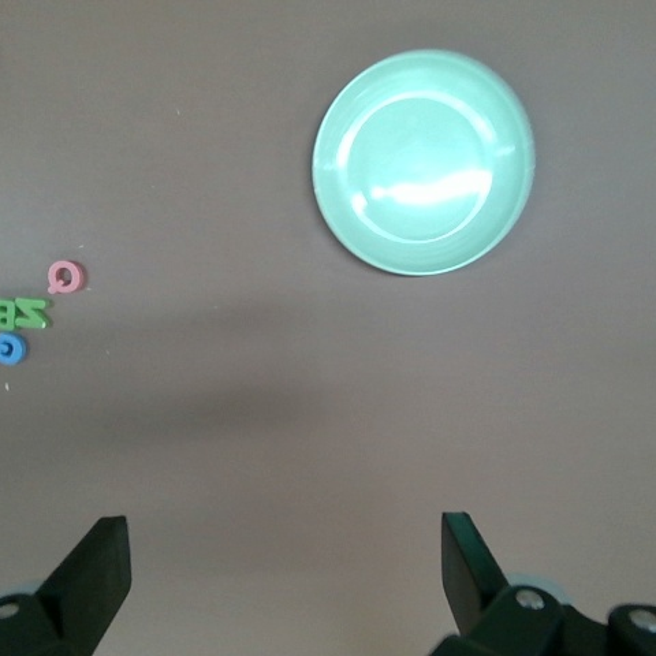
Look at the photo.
| end effector tip to the pale green plate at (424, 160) distance | 41.1 centimetres |
